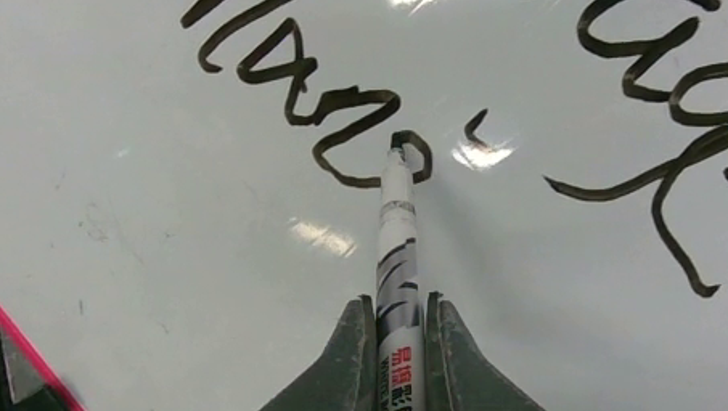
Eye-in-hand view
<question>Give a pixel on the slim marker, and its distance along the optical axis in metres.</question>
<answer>(396, 235), 0.153 m</answer>
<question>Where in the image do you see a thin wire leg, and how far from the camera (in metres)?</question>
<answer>not in view</answer>
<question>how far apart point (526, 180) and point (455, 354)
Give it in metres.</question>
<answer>0.086 m</answer>
